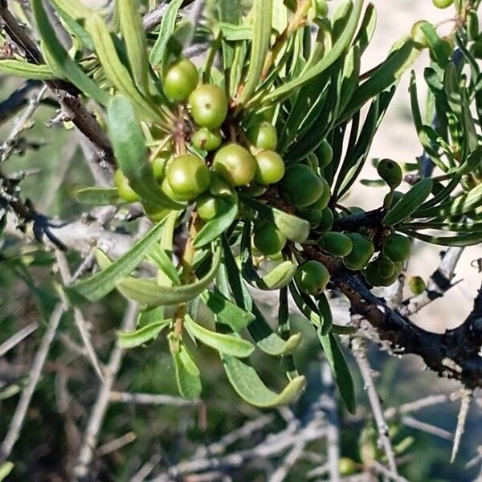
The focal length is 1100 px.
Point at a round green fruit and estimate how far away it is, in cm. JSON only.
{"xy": [188, 177], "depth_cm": 18.9}
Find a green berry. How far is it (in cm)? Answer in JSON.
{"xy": [234, 165], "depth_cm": 19.2}
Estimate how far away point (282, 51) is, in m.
0.214
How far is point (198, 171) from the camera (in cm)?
19.0
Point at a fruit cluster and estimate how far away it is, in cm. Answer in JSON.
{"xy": [262, 177], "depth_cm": 19.8}
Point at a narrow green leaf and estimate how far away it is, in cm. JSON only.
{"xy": [159, 292], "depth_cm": 17.6}
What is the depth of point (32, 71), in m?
0.213
